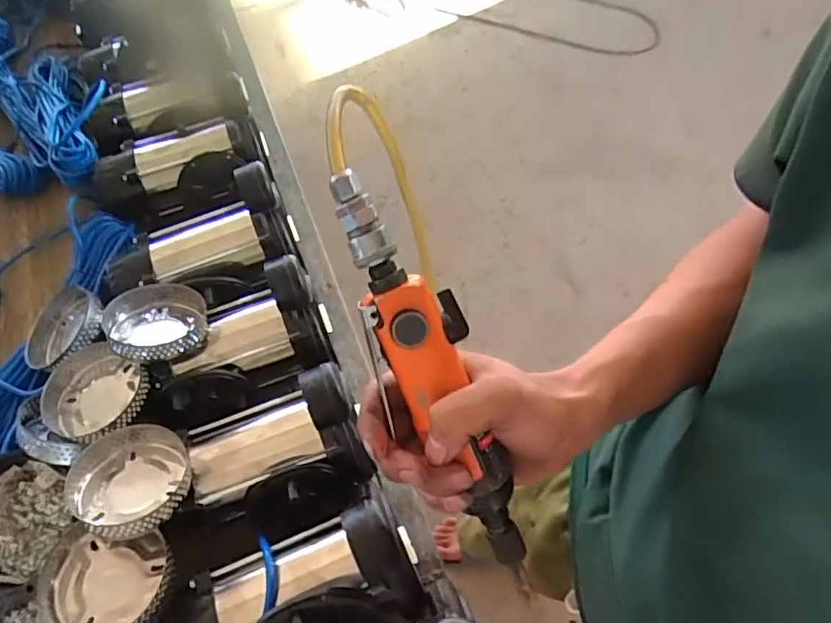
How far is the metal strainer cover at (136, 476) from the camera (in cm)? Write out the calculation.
Opposite edges: (65, 481), (192, 481)
Actual size across the line of sight ≈ 12.0 cm
Apparent size = 192 - 65 = 127 px
Focal length ≈ 570 px
Depth = focal length · actual size / apparent size = 570 · 12.0 / 127 = 53.9 cm
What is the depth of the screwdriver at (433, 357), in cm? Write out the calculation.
Opposite edges: (345, 167), (524, 591)
Actual size across the line of sight ≈ 25.4 cm
Apparent size = √((524 - 345)² + (591 - 167)²) = 460 px
Depth = focal length · actual size / apparent size = 570 · 25.4 / 460 = 31.5 cm
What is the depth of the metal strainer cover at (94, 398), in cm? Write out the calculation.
Opposite edges: (107, 343), (49, 430)
Actual size across the line of sight ≈ 11.0 cm
Apparent size = √((107 - 49)² + (430 - 343)²) = 105 px
Depth = focal length · actual size / apparent size = 570 · 11.0 / 105 = 59.7 cm
